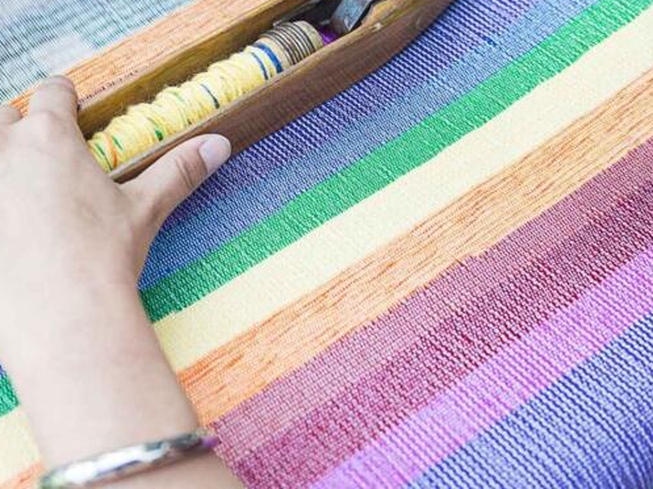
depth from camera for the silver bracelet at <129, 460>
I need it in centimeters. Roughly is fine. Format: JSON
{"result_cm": 59}

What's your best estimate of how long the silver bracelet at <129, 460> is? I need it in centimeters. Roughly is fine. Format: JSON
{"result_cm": 6}

